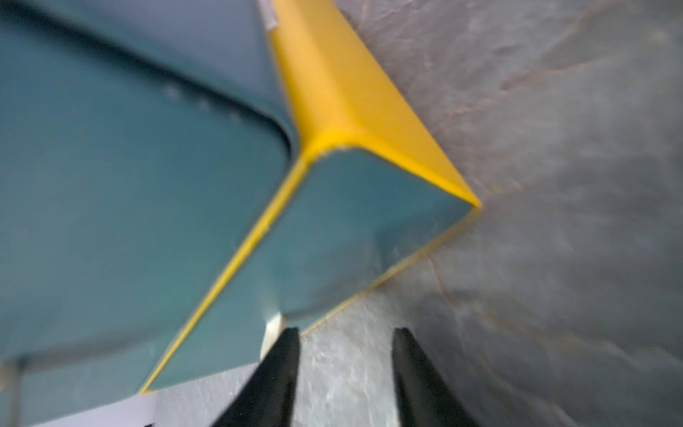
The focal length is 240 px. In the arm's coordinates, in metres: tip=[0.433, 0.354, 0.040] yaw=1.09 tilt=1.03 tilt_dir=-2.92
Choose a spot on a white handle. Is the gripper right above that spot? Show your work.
White handle: at (273, 328)
Going straight down, the gripper lands at: (382, 334)
Error right in the picture: about -0.026 m
Error up in the picture: about 0.004 m
Picture right, in the arm's axes = (cos(yaw), sin(yaw)) = (cos(1.09), sin(1.09)) = (0.462, 0.887)
Picture up, in the arm's axes = (-sin(yaw), cos(yaw)) = (-0.887, 0.462)
Move = error right * picture right + error up * picture up = -0.026 * (0.462, 0.887) + 0.004 * (-0.887, 0.462) = (-0.016, -0.021) m
New position = tip + move = (0.433, 0.354) + (-0.016, -0.021) = (0.417, 0.333) m
Length of the move = sqrt((-0.016)^2 + (-0.021)^2) = 0.026 m
Lined up (within 0.02 m)? 0.026 >= 0.02, so no
